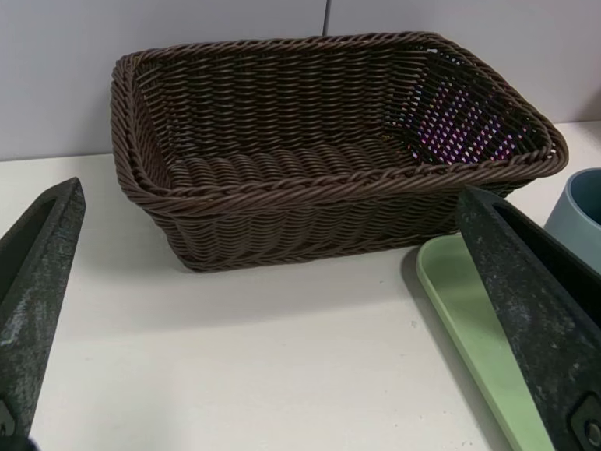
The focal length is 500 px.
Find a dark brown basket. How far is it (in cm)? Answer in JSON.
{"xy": [304, 144], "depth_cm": 47.8}
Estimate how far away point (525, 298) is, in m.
0.093
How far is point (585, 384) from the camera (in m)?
0.077
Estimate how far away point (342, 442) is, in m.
0.278
